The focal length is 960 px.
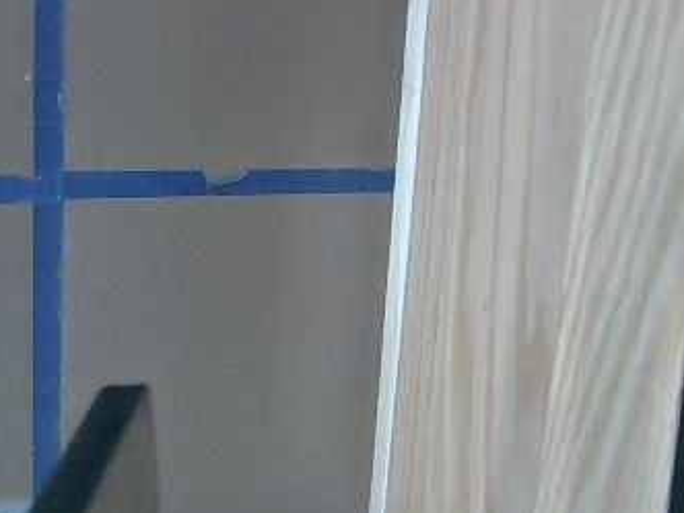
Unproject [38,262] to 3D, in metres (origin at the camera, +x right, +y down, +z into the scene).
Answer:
(-0.106, 0.002, 0.340)

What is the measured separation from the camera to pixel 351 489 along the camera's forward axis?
417 mm

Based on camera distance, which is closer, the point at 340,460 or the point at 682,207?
the point at 682,207

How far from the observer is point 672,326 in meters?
0.218

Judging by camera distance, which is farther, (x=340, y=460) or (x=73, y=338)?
(x=340, y=460)

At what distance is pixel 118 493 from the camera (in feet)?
0.417

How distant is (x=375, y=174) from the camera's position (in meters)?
0.375

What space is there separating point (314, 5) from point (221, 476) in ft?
0.618

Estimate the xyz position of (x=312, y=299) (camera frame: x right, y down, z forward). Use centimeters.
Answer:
(-1.2, 1.7, 38.3)

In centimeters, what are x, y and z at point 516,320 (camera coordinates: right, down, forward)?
(5.4, 2.0, 30.0)

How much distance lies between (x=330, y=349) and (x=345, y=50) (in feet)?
0.394

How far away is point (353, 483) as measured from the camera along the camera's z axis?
16.38 inches

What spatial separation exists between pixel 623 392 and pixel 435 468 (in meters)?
0.133

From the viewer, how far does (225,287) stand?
14.48 inches

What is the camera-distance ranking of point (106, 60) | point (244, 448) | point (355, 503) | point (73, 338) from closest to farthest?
point (106, 60)
point (73, 338)
point (244, 448)
point (355, 503)

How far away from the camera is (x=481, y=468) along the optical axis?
1.064 feet

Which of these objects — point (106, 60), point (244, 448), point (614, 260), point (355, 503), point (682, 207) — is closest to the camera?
point (682, 207)

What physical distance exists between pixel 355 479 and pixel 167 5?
21.1cm

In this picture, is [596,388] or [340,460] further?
[340,460]

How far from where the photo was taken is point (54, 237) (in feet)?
1.113

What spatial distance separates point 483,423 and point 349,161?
11.2cm

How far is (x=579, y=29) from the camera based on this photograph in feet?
0.854

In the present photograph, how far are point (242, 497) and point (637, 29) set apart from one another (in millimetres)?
256
